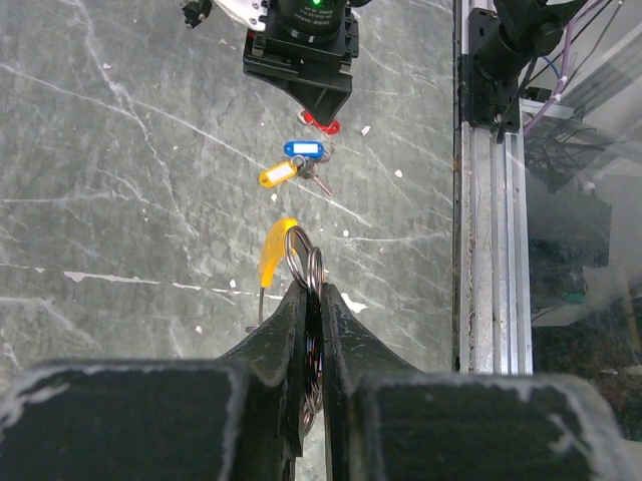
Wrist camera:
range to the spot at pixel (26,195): 42.8 cm
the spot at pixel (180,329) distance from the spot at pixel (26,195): 22.7 cm
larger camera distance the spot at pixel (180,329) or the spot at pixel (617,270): the spot at pixel (617,270)
